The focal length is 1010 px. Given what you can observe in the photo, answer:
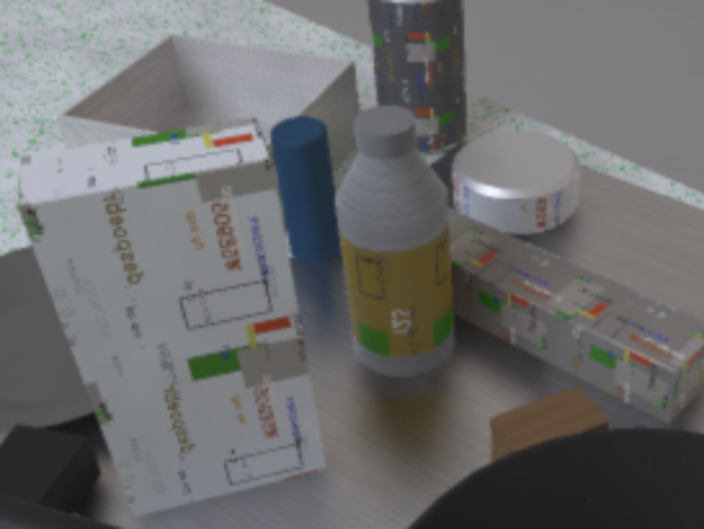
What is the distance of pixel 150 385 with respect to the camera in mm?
455

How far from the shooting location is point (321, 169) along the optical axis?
617 mm

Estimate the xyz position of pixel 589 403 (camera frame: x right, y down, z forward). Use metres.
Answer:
(0.116, 0.068, 0.481)

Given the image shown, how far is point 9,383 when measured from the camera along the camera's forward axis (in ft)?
1.919

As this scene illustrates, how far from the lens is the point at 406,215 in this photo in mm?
501

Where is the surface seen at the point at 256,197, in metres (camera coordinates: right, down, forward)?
(-0.037, -0.026, 0.413)

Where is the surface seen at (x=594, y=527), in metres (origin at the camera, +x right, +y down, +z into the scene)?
(0.113, 0.123, 0.454)

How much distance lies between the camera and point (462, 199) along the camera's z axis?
0.665 m

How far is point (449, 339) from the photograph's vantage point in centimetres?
56.5

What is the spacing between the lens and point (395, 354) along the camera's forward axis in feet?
1.809

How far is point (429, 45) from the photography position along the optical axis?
697 mm

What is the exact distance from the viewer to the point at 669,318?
1.705 feet
